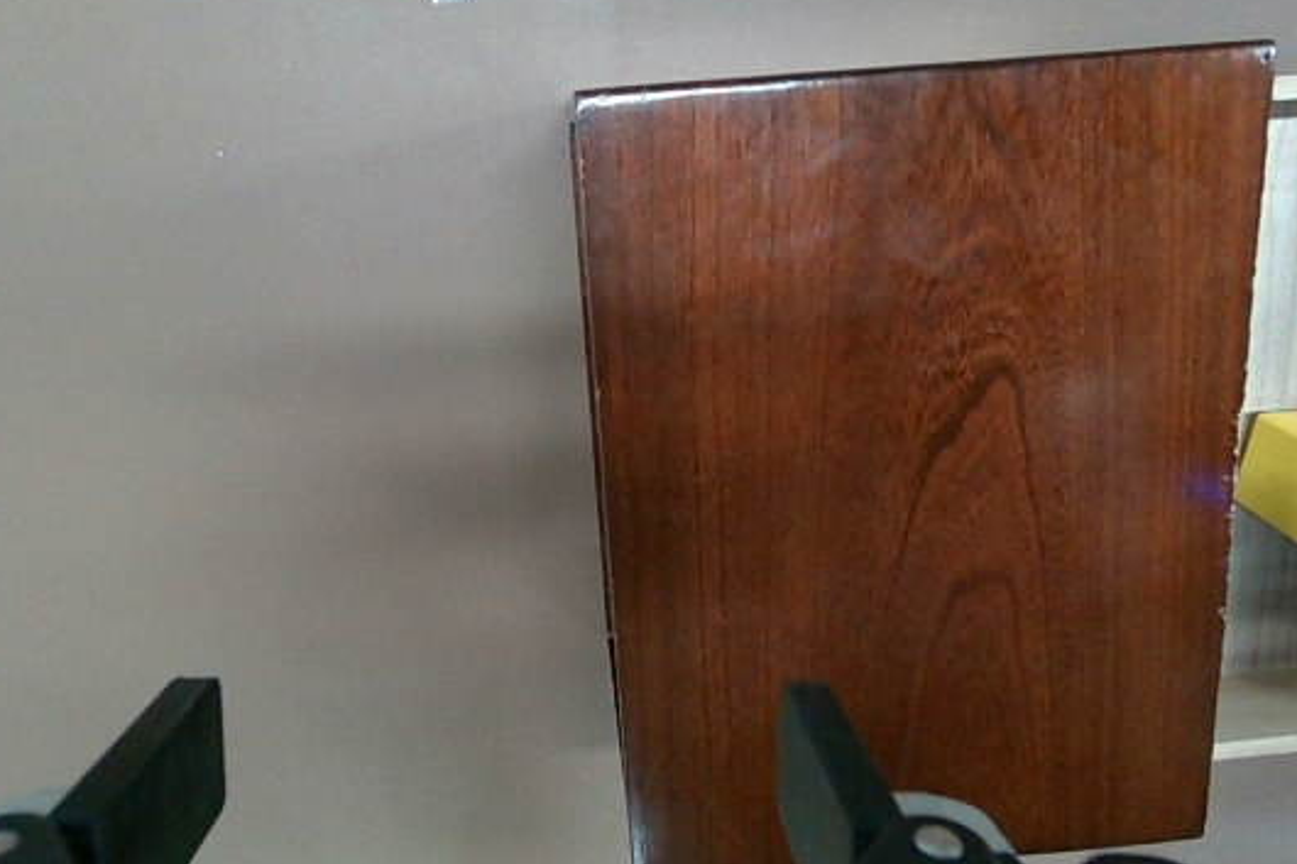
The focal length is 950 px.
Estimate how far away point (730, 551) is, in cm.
38.1
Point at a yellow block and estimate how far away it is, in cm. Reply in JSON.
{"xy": [1285, 483], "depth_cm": 44.8}
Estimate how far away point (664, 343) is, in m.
0.361
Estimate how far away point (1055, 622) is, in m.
0.392
